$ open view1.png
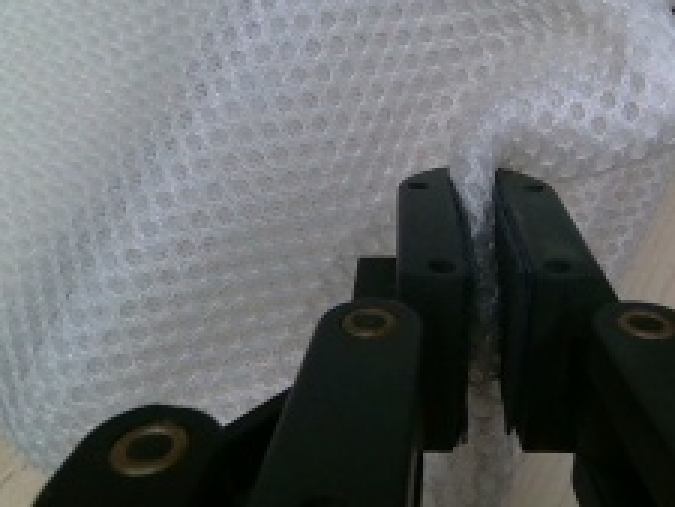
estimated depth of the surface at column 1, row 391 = 13.1 centimeters
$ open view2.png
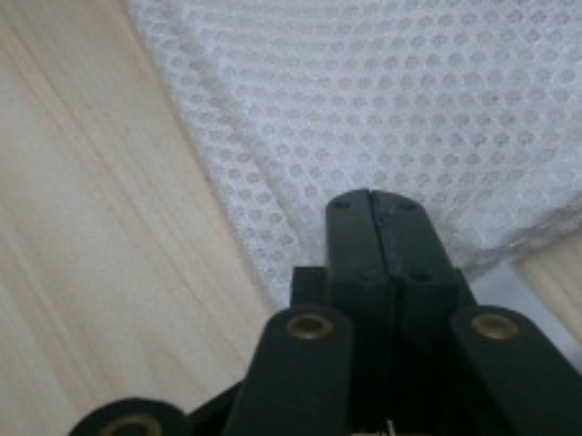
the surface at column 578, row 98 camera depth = 10.4 centimeters
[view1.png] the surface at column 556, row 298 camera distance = 7.6 centimeters
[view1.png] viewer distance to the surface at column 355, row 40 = 12.1 centimeters
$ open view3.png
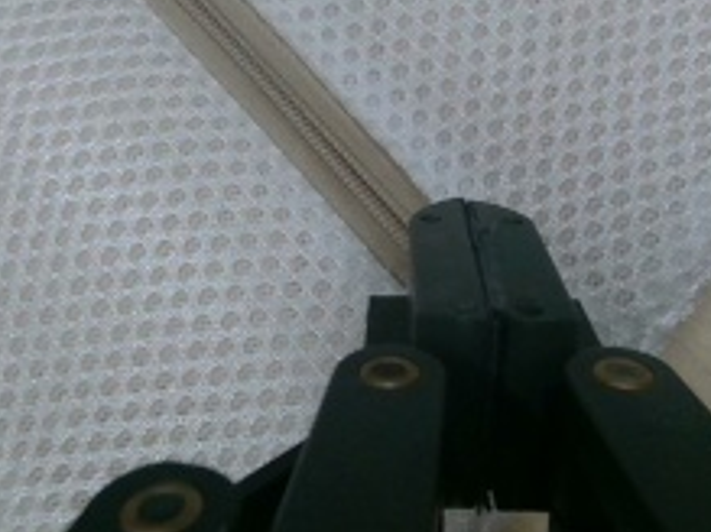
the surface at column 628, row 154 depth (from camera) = 10.9 centimeters
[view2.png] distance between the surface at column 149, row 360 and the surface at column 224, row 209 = 3.7 centimeters
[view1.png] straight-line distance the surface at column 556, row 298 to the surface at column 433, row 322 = 1.6 centimeters
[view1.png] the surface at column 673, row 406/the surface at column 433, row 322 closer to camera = The surface at column 673, row 406
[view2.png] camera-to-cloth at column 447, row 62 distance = 10.1 centimeters
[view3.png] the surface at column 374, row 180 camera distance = 11.6 centimeters
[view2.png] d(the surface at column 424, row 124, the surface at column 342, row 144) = 1.6 centimeters
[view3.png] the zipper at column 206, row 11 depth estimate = 12.5 centimeters
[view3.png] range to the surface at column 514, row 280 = 7.8 centimeters
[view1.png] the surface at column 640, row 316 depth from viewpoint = 7.0 centimeters
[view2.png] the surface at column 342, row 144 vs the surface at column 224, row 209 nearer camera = The surface at column 342, row 144
